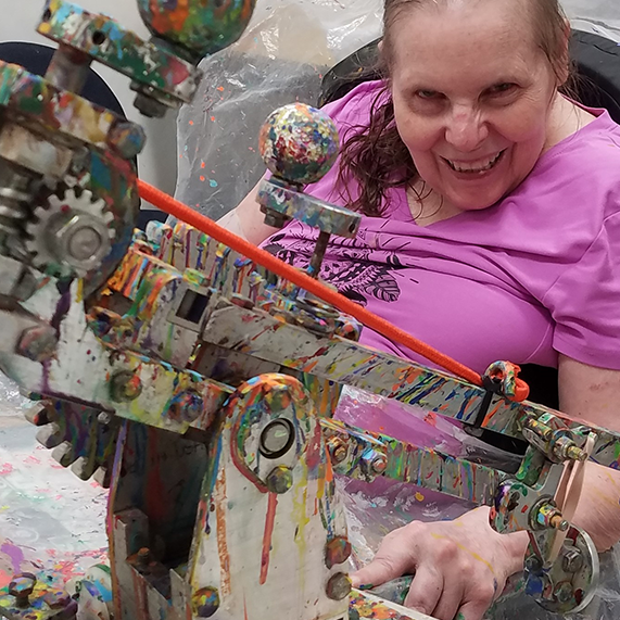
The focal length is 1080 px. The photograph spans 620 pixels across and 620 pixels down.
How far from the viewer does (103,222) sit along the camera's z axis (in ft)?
1.53

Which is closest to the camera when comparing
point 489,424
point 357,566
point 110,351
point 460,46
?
point 110,351

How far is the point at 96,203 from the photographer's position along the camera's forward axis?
46 centimetres

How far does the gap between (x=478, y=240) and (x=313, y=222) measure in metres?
0.71

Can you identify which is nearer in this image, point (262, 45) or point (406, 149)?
point (406, 149)

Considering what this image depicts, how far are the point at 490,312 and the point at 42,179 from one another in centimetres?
78

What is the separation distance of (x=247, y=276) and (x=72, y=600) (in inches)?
9.5

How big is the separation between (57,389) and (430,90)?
2.38 ft

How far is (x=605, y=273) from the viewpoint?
1115 mm

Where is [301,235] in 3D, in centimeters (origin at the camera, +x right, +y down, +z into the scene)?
(-1, -9, 135)

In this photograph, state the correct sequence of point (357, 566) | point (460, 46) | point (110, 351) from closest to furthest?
point (110, 351)
point (357, 566)
point (460, 46)

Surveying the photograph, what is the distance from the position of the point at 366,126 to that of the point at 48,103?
38.3 inches

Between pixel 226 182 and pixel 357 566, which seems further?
pixel 226 182

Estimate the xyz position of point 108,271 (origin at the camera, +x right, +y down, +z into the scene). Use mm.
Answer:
(-88, -17, 478)

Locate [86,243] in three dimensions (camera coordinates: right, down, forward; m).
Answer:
(-0.09, -0.03, 0.46)

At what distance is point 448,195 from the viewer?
4.07 ft

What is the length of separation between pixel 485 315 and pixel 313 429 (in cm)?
62

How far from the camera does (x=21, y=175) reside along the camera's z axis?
1.49ft

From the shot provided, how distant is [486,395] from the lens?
647mm

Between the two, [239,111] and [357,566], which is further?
[239,111]

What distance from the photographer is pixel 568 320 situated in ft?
3.73

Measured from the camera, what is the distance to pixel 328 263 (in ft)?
4.29

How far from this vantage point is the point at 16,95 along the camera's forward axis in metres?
0.43
